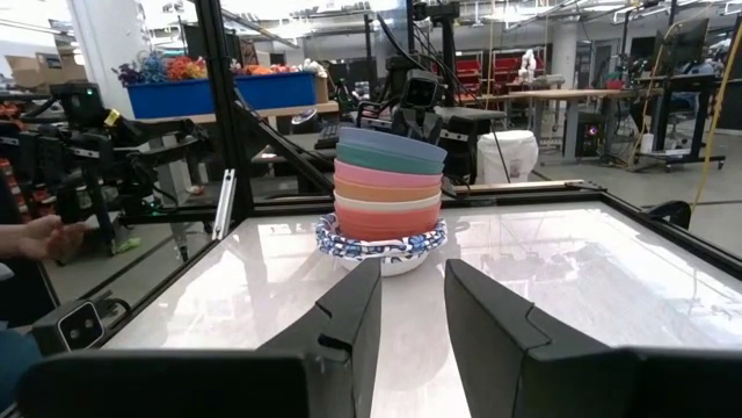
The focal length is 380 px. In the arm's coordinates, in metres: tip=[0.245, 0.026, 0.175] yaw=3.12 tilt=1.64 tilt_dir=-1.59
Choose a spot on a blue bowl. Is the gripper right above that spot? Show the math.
Blue bowl: pixel (387, 143)
Where the gripper would land: below the picture
Offset right in the picture: about 0.003 m
Offset up in the picture: about 0.385 m
Picture right, in the arm's axes = (cos(yaw), sin(yaw)) = (cos(3.12), sin(3.12)) = (-1.000, 0.022)
Picture up, in the arm's axes = (-sin(yaw), cos(yaw)) = (-0.022, -1.000)
Move = offset right * picture right + offset up * picture up = 0.003 * (-1.000, 0.022) + 0.385 * (-0.022, -1.000) = (-0.011, -0.385) m
Target = tip + move = (0.245, 0.026) + (-0.011, -0.385) = (0.234, -0.359) m
Length of the move = sqrt((-0.011)^2 + (-0.385)^2) = 0.385 m
Lined up (within 0.02 m)? 0.385 >= 0.02, so no
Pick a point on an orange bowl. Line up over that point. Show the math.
Orange bowl: pixel (354, 191)
Where the gripper would land: below the picture
Offset right in the picture: about -0.046 m
Offset up in the picture: about 0.387 m
Picture right, in the arm's axes = (cos(yaw), sin(yaw)) = (cos(3.12), sin(3.12)) = (-1.000, 0.022)
Picture up, in the arm's axes = (-sin(yaw), cos(yaw)) = (-0.022, -1.000)
Move = offset right * picture right + offset up * picture up = -0.046 * (-1.000, 0.022) + 0.387 * (-0.022, -1.000) = (0.037, -0.388) m
Target = tip + move = (0.245, 0.026) + (0.037, -0.388) = (0.282, -0.362) m
Length of the move = sqrt(0.037^2 + (-0.388)^2) = 0.390 m
Lined up before the move (within 0.02 m)? 0.390 >= 0.02, so no
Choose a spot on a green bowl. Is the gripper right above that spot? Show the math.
Green bowl: pixel (359, 156)
Where the gripper would land: below the picture
Offset right in the picture: about -0.034 m
Offset up in the picture: about 0.384 m
Picture right, in the arm's axes = (cos(yaw), sin(yaw)) = (cos(3.12), sin(3.12)) = (-1.000, 0.022)
Picture up, in the arm's axes = (-sin(yaw), cos(yaw)) = (-0.022, -1.000)
Move = offset right * picture right + offset up * picture up = -0.034 * (-1.000, 0.022) + 0.384 * (-0.022, -1.000) = (0.026, -0.385) m
Target = tip + move = (0.245, 0.026) + (0.026, -0.385) = (0.271, -0.359) m
Length of the move = sqrt(0.026^2 + (-0.385)^2) = 0.386 m
Lined up (within 0.02 m)? 0.386 >= 0.02, so no
